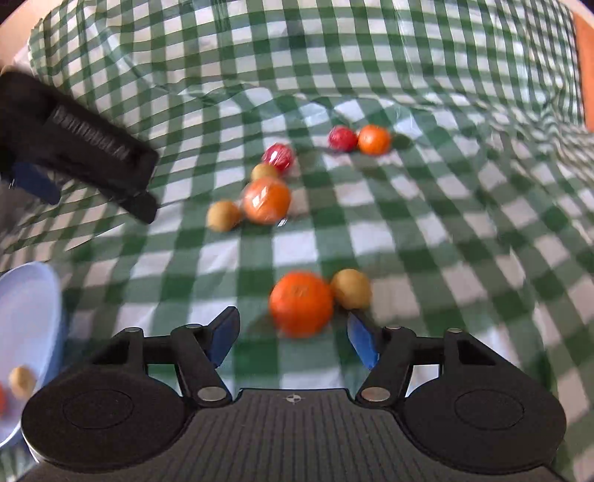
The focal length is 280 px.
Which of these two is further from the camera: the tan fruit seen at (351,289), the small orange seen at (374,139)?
The small orange
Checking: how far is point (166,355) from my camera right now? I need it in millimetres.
About 78 millimetres
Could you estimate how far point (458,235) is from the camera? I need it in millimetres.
About 200 millimetres
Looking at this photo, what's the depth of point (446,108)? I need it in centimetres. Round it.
About 36 centimetres
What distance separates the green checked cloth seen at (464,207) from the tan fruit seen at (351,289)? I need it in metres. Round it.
About 0.16 metres
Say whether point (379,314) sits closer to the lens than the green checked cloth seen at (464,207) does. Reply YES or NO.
YES
